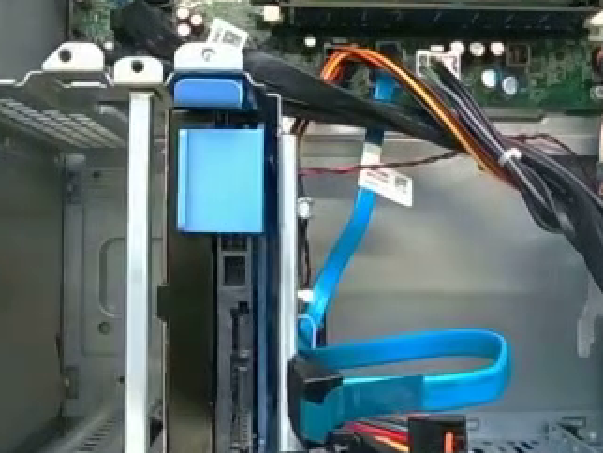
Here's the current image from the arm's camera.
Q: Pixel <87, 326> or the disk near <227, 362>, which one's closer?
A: the disk near <227, 362>
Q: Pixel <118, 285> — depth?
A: 13.5 inches
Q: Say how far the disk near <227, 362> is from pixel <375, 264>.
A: 6.5 inches
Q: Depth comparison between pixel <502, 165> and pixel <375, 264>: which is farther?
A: pixel <375, 264>
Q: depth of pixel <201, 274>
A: 7.6 inches
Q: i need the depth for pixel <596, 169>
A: 12.6 inches
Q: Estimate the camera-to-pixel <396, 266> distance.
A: 13.7 inches
